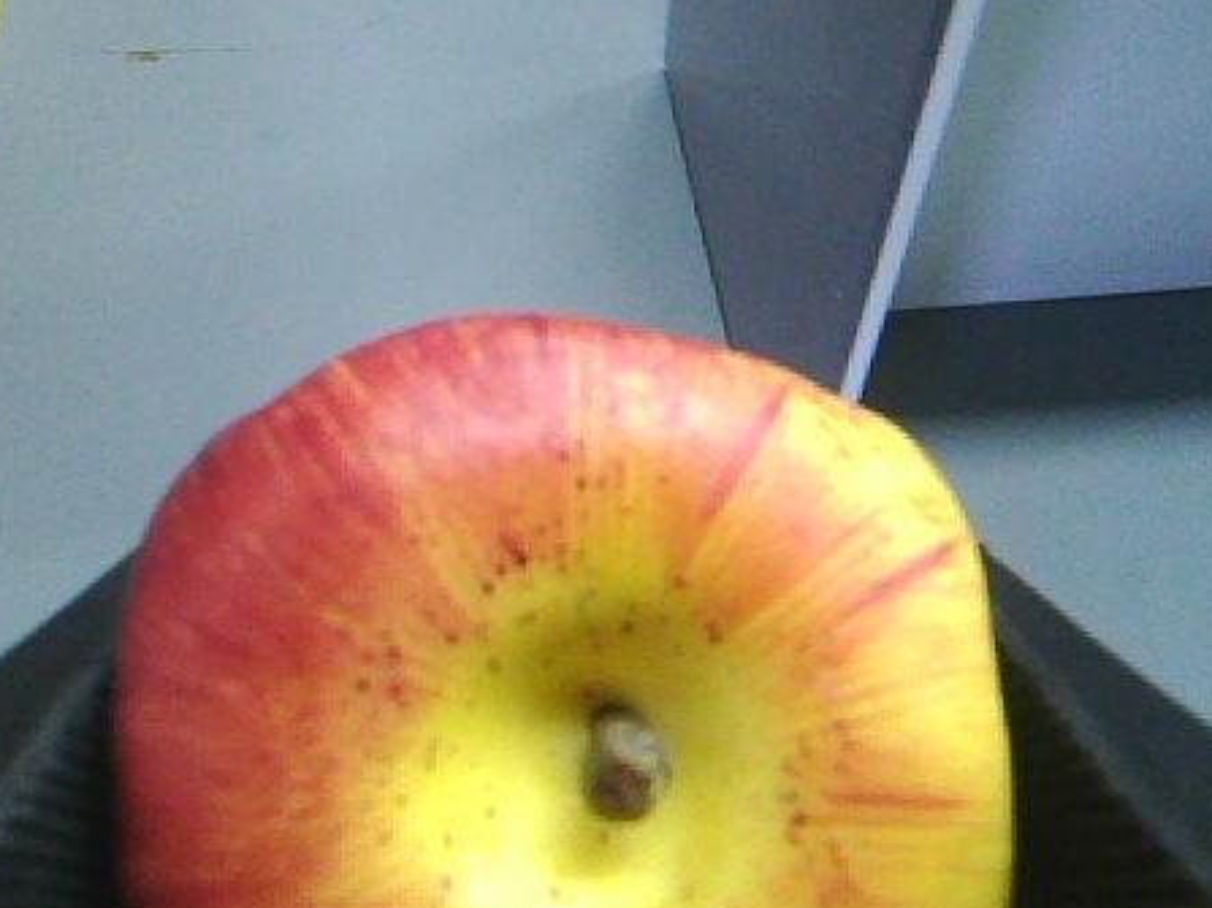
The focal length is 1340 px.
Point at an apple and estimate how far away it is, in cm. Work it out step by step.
Pixel: (557, 646)
Edges: (120, 653), (993, 653)
Apparent size = 993 - 120 = 873 px
Real size ≈ 6.3 cm
Depth = focal length × real size / apparent size = 1340 × 6.3 / 873 = 9.7 cm
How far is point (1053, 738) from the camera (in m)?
0.095
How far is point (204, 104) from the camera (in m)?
1.816
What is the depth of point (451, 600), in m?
0.095
